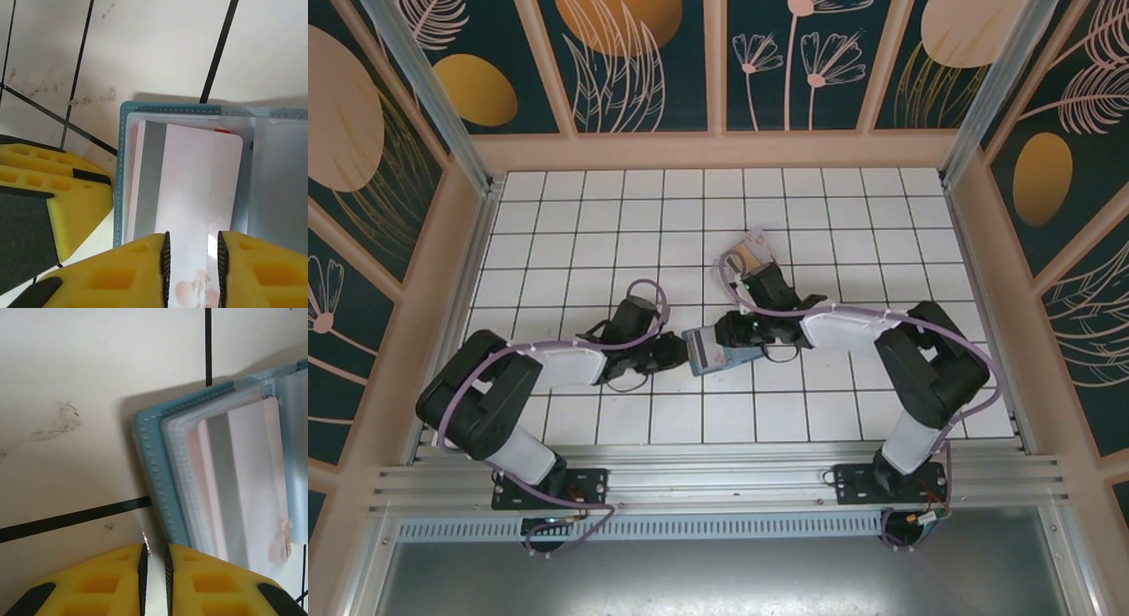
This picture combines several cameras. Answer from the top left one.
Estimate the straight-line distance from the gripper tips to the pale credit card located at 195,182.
Around 40 millimetres.

